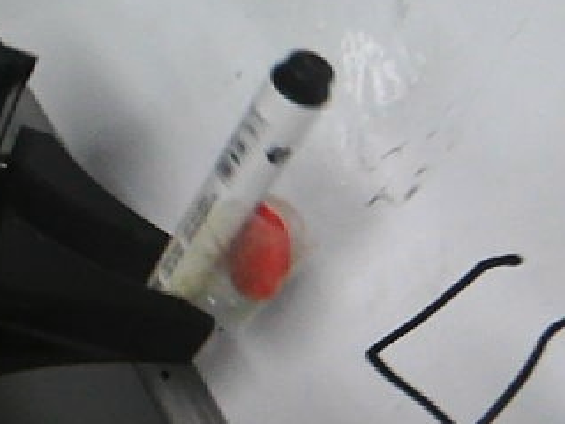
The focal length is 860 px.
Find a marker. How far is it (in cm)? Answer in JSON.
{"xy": [281, 112], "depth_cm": 20.8}
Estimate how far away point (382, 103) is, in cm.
28.9
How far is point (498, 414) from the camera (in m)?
0.244
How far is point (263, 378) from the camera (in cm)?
29.4
